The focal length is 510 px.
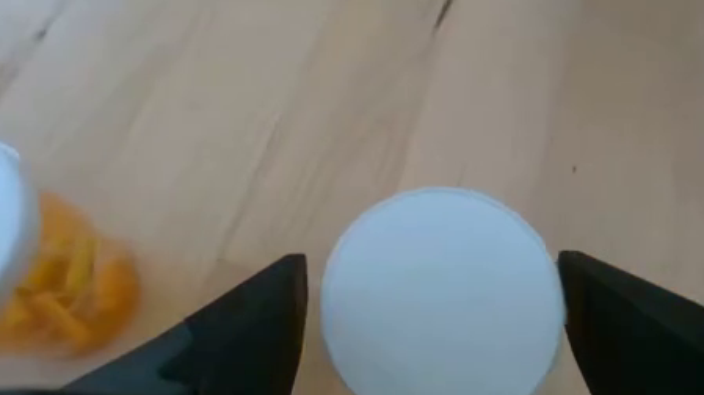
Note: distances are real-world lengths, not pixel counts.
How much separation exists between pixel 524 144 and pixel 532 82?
0.027 meters

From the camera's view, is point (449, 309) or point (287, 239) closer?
point (449, 309)

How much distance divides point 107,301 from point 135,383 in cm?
9.4

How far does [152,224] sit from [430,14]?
0.127m

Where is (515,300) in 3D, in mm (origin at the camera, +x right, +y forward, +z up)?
(29, 89, -18)

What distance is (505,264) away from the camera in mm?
91

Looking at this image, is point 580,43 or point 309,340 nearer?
point 309,340

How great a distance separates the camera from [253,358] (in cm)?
7.5

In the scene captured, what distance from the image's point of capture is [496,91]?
18.5 centimetres

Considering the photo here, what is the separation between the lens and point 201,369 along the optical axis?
62 mm

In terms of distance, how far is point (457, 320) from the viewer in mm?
88

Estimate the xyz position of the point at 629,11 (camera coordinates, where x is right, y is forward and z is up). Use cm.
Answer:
(11.5, 20.1, 7.7)

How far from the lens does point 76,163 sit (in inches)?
6.79

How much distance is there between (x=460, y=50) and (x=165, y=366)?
162 millimetres

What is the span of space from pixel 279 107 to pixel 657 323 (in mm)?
140

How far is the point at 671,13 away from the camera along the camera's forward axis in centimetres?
20.1

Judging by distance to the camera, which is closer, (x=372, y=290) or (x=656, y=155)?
(x=372, y=290)

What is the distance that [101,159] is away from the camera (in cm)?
17.3

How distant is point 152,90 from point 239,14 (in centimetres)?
4.4

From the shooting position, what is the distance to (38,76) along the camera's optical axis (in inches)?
7.24

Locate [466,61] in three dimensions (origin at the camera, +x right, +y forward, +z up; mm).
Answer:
(44, 190, 51)

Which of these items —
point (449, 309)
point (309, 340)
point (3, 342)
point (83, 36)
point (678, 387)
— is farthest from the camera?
point (83, 36)

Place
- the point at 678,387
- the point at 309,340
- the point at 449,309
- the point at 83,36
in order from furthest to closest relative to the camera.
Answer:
the point at 83,36, the point at 309,340, the point at 449,309, the point at 678,387
